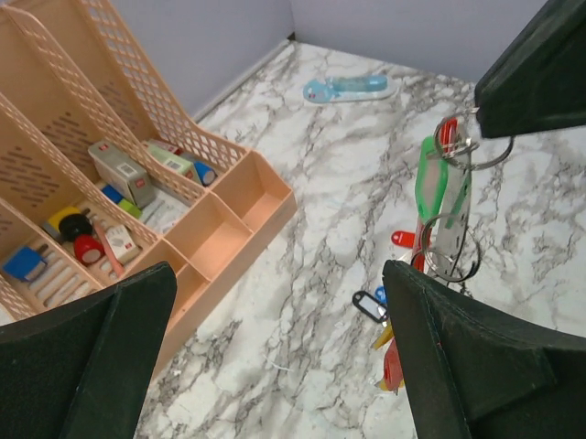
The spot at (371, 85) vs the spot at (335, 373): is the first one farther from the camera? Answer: yep
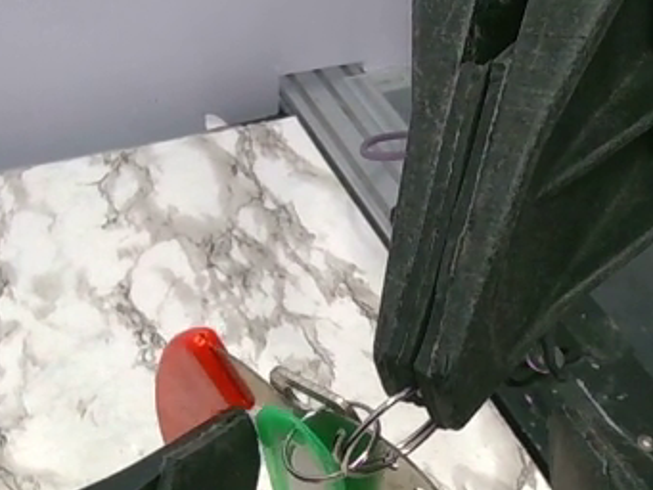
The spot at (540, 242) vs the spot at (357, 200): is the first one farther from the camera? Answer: nope
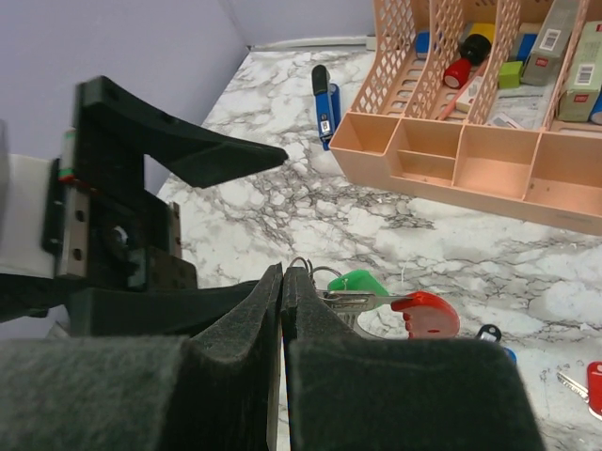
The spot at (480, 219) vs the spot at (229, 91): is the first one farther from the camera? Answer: nope
